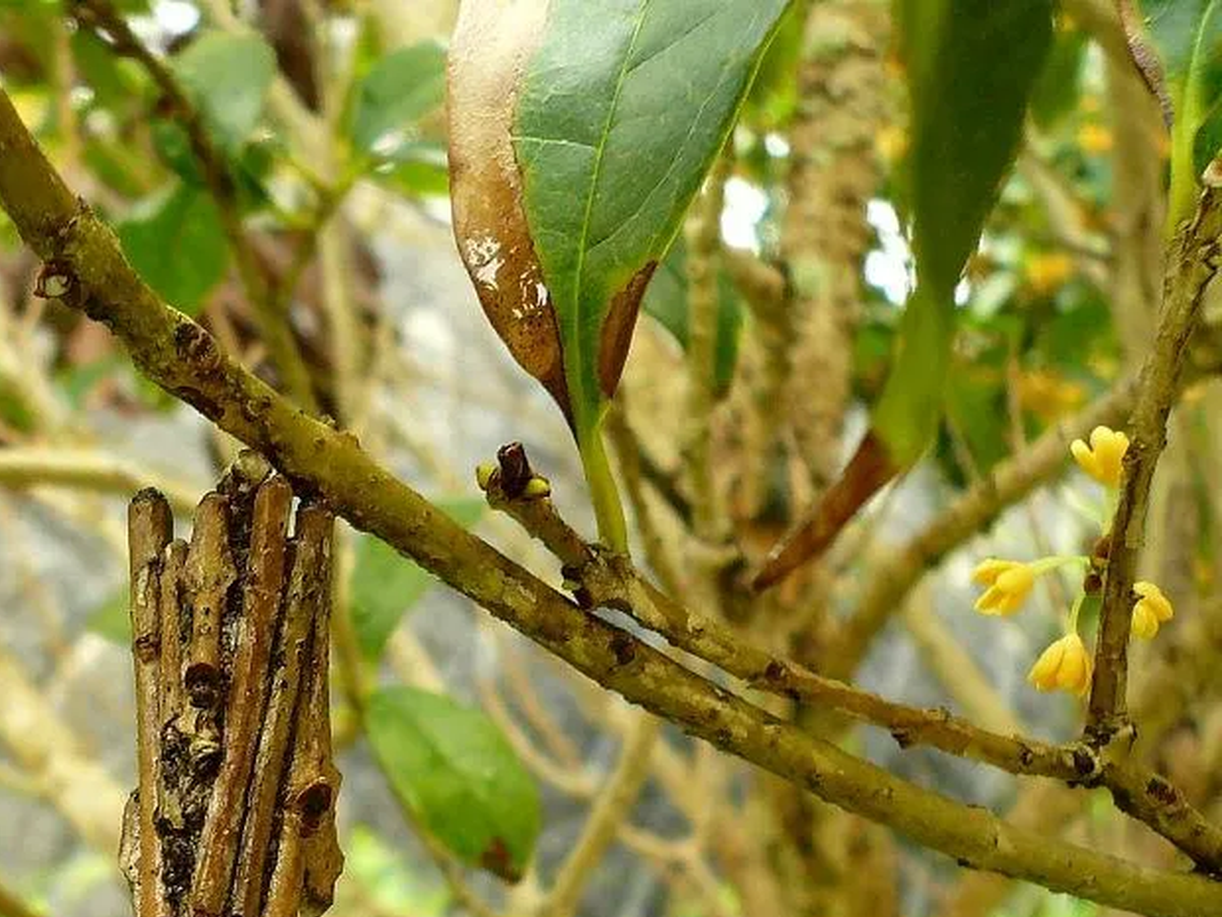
What does the yellow flower cluster at (1025, 576) measure across, in centimeters?
1.7 centimetres
